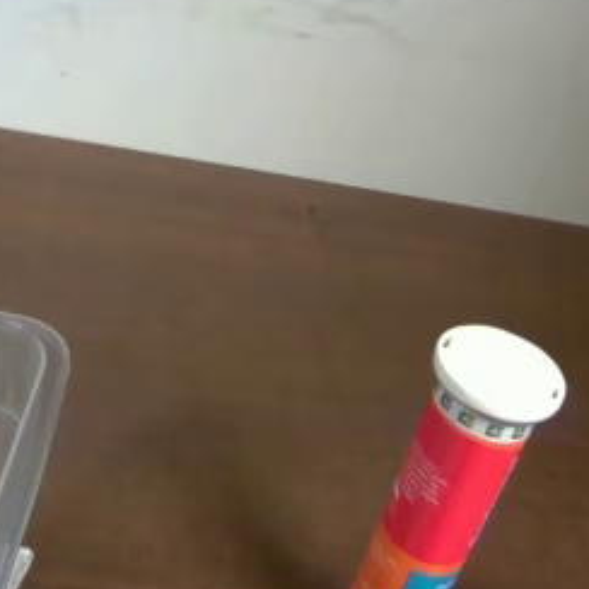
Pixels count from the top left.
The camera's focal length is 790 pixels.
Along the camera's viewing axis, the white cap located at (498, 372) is 19.7 centimeters out.
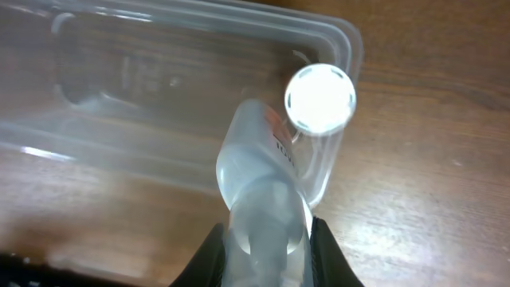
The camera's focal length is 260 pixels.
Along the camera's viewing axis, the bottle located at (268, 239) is 8.5 centimeters out.
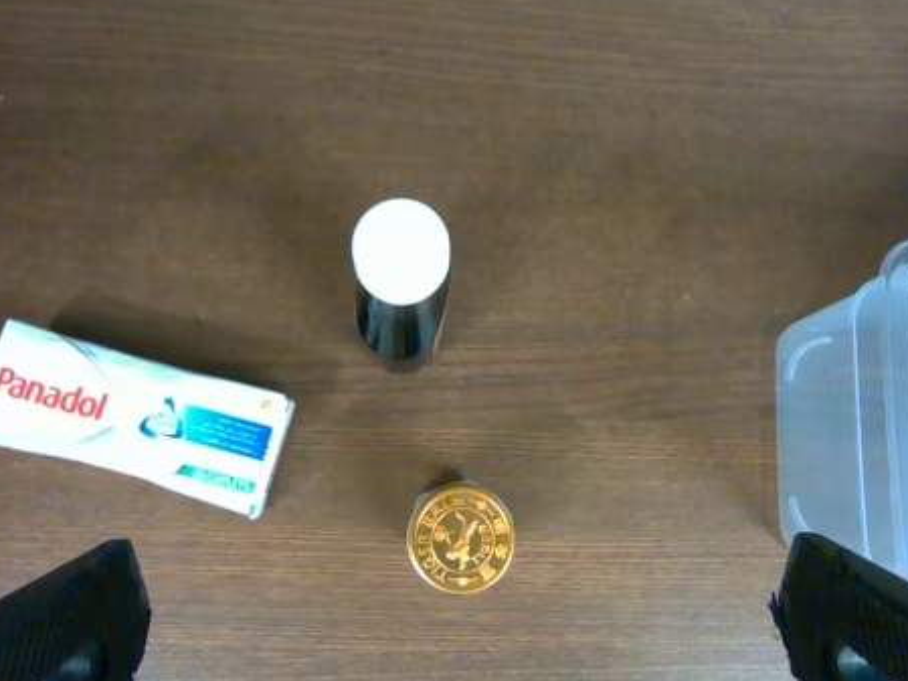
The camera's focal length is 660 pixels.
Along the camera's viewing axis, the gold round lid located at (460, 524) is 24.3 centimeters out.
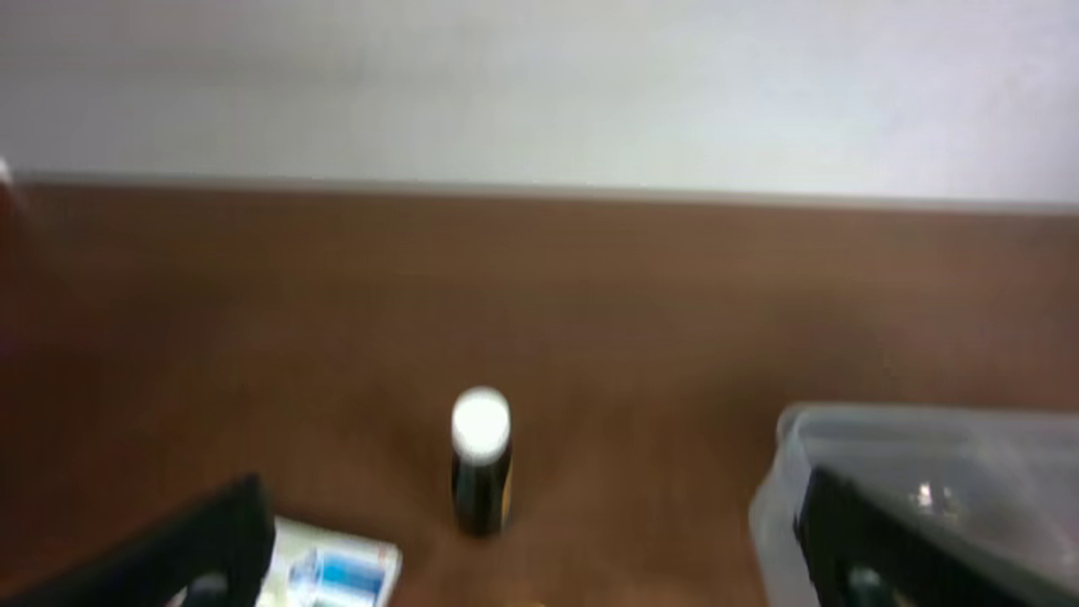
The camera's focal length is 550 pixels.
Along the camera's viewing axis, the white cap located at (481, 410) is 28.4 centimeters out.
